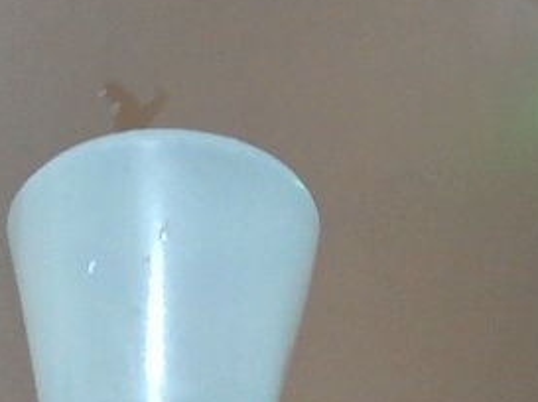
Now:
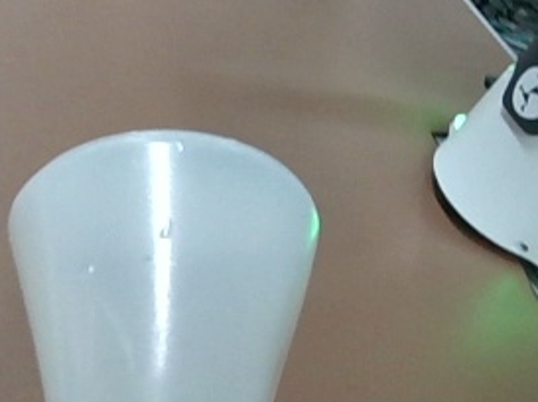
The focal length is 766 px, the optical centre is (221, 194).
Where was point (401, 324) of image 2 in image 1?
[485, 109]
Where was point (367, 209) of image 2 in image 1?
out of view
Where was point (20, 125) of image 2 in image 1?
out of view
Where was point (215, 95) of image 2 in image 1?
out of view
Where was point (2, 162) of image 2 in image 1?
out of view
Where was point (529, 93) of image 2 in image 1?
out of view
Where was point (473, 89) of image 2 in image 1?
out of view
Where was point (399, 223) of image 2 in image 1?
out of view
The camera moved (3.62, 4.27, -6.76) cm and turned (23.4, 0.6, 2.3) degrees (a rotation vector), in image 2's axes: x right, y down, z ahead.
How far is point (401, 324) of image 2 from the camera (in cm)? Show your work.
Same point in image 1: (485, 109)
Lens distortion: small
Without the rotation = (485, 109) rotated by (-23.4, -0.6, -2.3) degrees = (488, 418)
Shift in y = 418 − 324 = 94 px
Pixels from centre = 418 − 194 = 224 px
Depth = (focal length × move down − pixels from centre × move ahead) / shift = (766 × 4.27 − 224 × (-6.76)) / 94 = (3270.82 − (-1514.24)) / 94 = 4785.06 / 94 = 50.9 cm
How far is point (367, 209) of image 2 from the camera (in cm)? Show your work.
Same point in image 1: out of view, so can't triangulate
Depth by eye ≈ 59.3 cm
